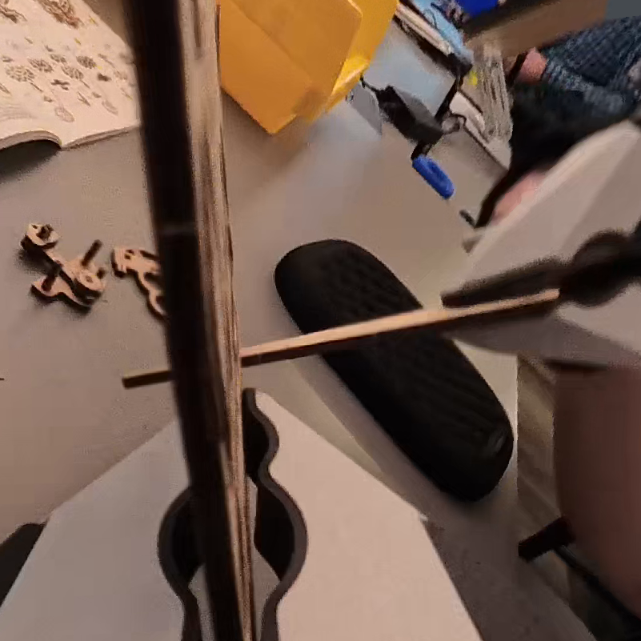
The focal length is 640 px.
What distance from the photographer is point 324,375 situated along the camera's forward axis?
356 mm

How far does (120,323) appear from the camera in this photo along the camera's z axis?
271 mm

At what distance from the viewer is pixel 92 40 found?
0.434 m

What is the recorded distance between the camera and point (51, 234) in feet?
0.874

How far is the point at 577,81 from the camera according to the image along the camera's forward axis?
205.2cm

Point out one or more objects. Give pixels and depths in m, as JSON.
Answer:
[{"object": "thin wooden strip", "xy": [348, 335], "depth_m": 0.162}, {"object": "laser-cut wooden sheet", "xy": [182, 122], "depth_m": 0.056}]

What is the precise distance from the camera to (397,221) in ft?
2.043

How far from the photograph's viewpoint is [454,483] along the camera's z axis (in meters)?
0.358

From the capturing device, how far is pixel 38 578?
3.02 inches
